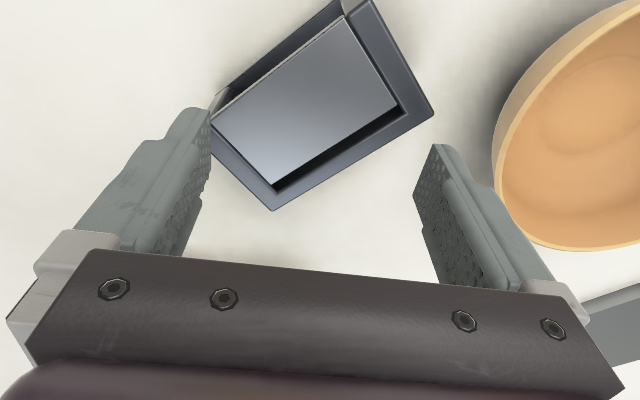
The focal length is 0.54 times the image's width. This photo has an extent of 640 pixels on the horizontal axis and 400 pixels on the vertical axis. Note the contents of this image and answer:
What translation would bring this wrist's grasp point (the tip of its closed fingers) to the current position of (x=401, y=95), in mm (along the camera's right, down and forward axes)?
(36, -28, 7)

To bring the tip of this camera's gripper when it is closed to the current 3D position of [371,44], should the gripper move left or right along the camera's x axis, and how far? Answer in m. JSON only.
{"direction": "right", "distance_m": 0.021}

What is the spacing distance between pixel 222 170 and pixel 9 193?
0.157 meters

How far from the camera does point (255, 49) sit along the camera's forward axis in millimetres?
199

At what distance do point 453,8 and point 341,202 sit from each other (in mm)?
139

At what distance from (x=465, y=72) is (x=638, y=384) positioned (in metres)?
0.493

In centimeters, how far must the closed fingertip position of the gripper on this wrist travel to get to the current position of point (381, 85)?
4.2

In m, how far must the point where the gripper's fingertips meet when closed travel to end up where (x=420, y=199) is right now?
0.047

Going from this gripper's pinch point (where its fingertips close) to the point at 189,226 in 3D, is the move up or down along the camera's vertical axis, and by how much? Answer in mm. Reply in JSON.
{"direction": "down", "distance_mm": 28}

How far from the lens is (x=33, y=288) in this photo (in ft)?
0.221

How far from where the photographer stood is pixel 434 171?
0.144 m

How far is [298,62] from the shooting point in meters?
0.150

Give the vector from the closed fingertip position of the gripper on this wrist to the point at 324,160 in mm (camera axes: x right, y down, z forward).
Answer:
(2, -1, 29)

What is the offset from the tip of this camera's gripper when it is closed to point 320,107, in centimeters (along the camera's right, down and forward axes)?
(0.0, -2.3, 1.0)

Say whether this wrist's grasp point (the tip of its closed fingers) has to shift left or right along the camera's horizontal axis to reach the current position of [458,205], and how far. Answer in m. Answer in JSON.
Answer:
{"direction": "right", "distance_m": 0.045}

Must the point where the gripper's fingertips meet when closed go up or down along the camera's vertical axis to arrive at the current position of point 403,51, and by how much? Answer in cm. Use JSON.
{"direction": "up", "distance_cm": 6.5}

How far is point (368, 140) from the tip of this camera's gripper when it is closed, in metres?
0.033

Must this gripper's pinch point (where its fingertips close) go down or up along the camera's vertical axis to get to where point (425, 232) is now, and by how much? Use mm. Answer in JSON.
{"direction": "down", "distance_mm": 31}

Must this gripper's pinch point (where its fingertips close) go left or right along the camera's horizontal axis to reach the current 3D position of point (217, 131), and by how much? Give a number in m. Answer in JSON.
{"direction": "left", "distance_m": 0.049}

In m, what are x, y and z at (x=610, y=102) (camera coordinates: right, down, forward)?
(0.173, -0.058, 0.213)
